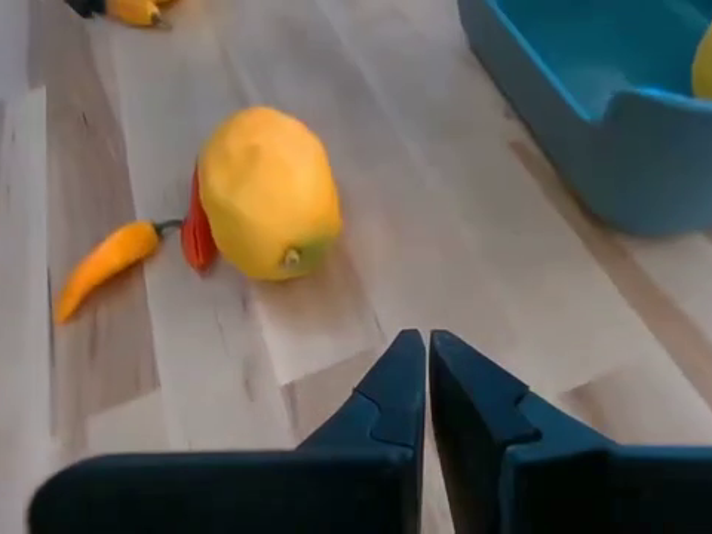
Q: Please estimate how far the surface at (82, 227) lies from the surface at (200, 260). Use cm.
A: approximately 7.5 centimeters
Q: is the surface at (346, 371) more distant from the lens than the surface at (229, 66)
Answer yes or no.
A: no
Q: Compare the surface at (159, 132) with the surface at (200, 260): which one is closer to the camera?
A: the surface at (200, 260)
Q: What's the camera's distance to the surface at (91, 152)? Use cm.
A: approximately 27.1 centimeters
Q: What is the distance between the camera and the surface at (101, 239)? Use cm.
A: approximately 23.6 centimeters
